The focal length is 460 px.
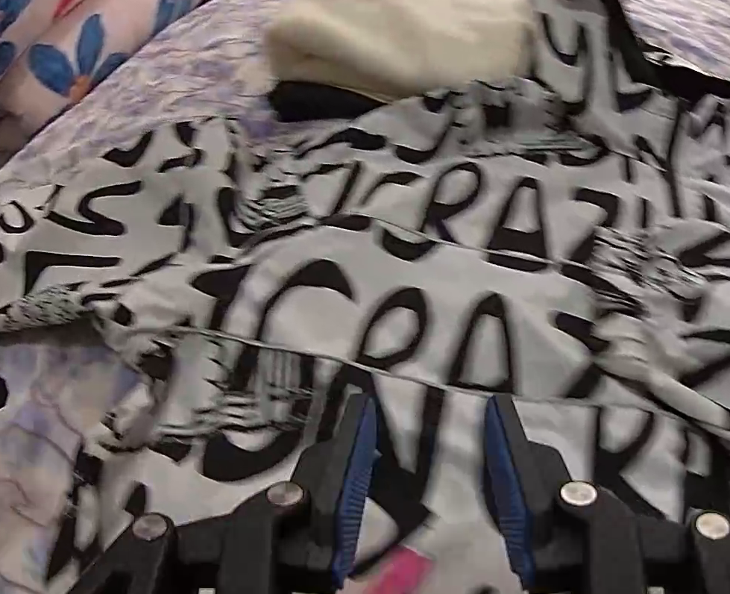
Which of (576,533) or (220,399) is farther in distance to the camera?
(220,399)

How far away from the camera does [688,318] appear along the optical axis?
0.22 meters

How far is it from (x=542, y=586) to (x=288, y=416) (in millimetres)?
182

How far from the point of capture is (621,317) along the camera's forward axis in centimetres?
23.8

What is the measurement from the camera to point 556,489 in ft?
0.25

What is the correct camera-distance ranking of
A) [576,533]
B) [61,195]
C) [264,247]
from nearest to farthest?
[576,533], [264,247], [61,195]

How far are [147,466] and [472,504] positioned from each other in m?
0.17

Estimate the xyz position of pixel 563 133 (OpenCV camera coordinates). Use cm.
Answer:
(17.2, -14.5, 36.0)

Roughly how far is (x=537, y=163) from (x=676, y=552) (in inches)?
13.23

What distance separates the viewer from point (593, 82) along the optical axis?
341 mm

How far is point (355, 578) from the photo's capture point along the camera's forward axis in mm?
170

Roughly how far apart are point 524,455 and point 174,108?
1.813ft

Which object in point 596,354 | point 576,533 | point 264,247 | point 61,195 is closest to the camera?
point 576,533

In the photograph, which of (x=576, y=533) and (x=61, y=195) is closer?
(x=576, y=533)

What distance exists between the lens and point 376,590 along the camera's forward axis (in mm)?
165

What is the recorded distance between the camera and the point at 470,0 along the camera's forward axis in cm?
41.1

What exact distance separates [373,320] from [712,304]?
0.683ft

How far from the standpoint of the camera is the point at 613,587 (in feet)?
0.16

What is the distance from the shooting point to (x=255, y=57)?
55.2 cm

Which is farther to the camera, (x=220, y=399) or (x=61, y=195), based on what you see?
(x=61, y=195)

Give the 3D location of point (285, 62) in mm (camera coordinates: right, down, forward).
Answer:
(-87, -234, 416)

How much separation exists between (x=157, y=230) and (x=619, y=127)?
0.40 metres

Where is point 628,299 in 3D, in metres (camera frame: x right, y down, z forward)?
(0.157, 0.002, 0.243)
